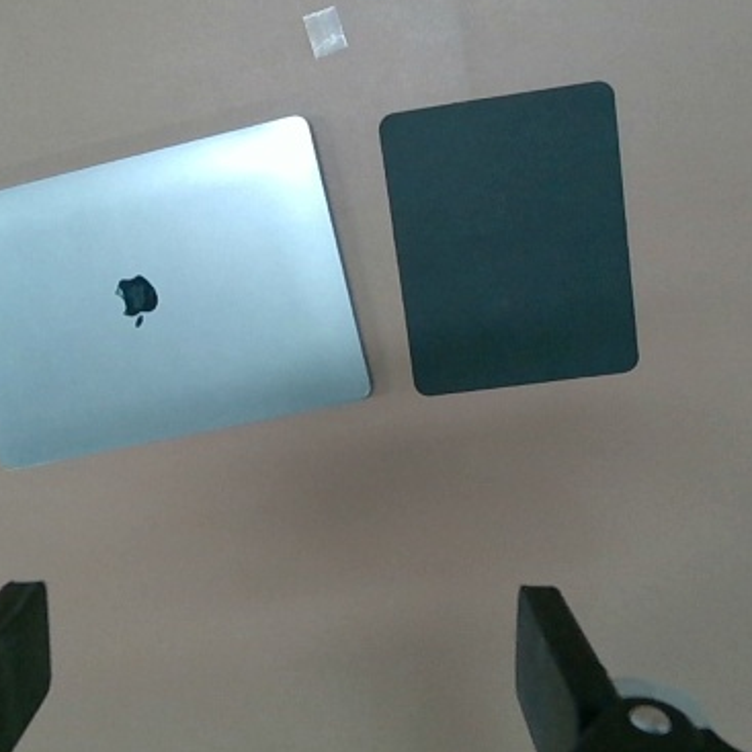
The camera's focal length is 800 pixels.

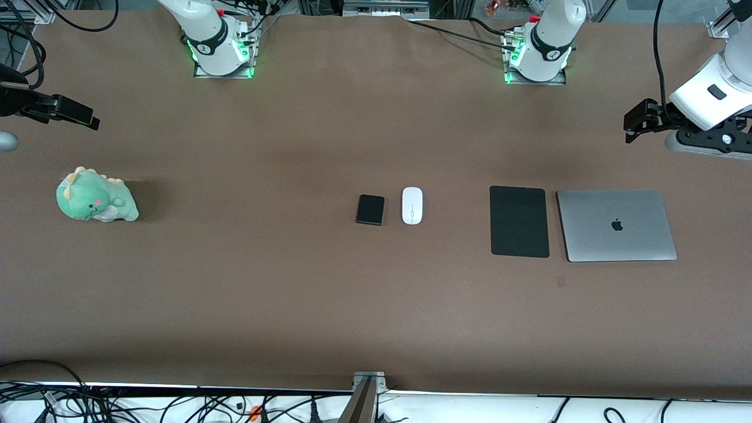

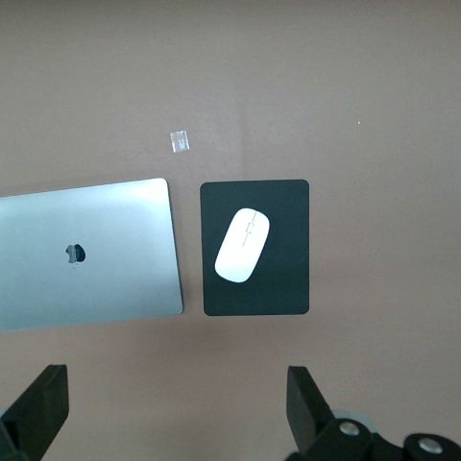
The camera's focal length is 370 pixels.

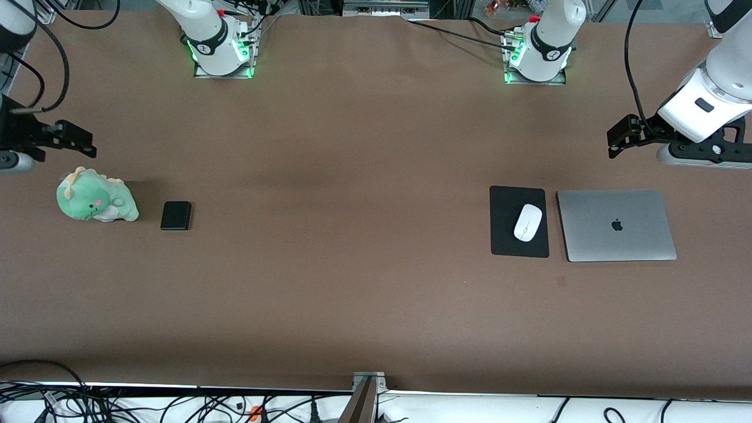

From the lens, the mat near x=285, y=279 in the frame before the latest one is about fifty-seven centimetres away.
